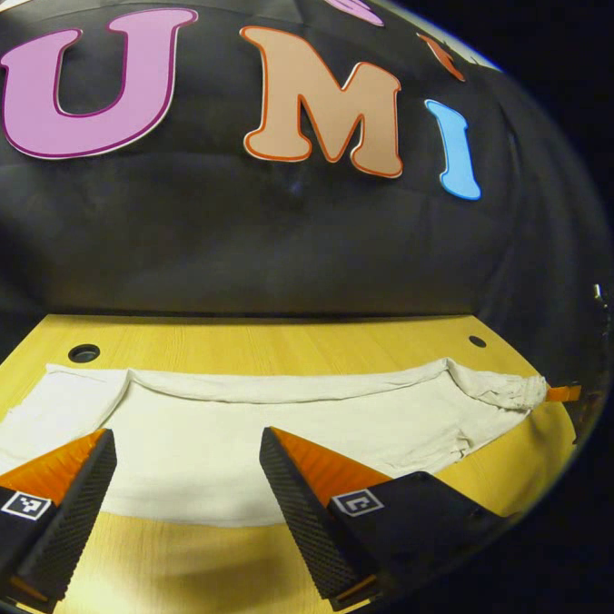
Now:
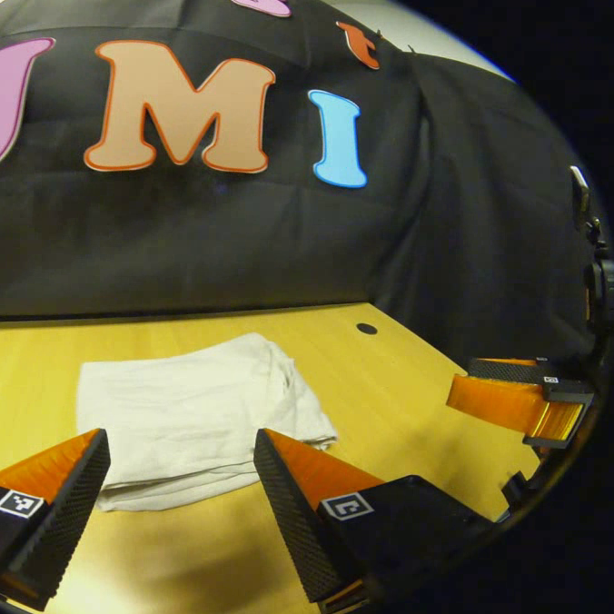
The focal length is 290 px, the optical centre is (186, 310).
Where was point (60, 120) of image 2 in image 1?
[209, 99]
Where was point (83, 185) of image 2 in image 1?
[233, 172]
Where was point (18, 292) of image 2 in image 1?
[146, 281]
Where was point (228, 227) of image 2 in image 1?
[370, 230]
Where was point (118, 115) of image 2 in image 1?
[275, 103]
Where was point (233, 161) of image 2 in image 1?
[376, 164]
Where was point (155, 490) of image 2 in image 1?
hidden
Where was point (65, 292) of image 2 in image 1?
[200, 285]
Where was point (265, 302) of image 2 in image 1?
[391, 309]
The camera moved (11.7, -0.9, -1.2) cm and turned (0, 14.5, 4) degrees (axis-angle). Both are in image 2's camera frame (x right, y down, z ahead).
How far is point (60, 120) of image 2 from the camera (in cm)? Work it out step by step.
Same point in image 1: (209, 99)
Lens distortion: too large to triangulate
Depth ~ 31.4 cm
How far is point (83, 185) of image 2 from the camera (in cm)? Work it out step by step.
Same point in image 1: (233, 172)
Lens distortion: too large to triangulate
Depth ~ 39.3 cm
